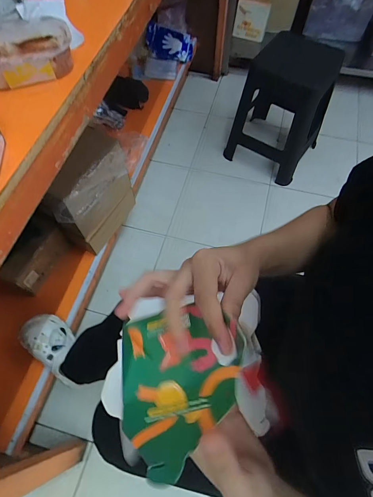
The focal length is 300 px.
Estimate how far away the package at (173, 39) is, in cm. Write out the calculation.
Edges: (145, 35), (194, 53)
Real size ≈ 26.2 cm
Size in pixels = √((194 - 145)² + (53 - 35)²) = 52 px
Depth = focal length × real size / size in pixels = 300 × 26.2 / 52 = 151.2 cm
